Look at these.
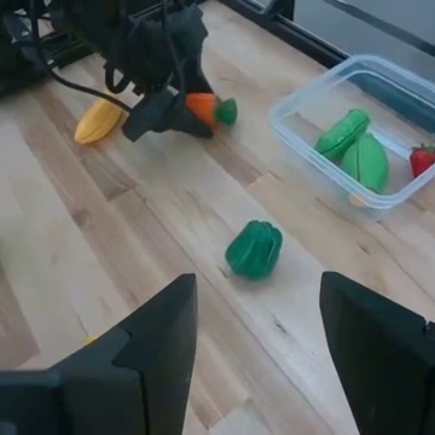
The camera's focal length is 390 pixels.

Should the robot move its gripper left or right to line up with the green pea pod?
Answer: right
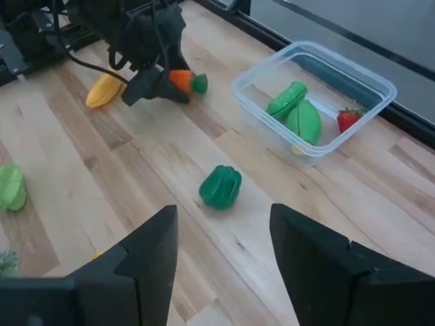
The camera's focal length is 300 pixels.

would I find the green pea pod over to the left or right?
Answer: right
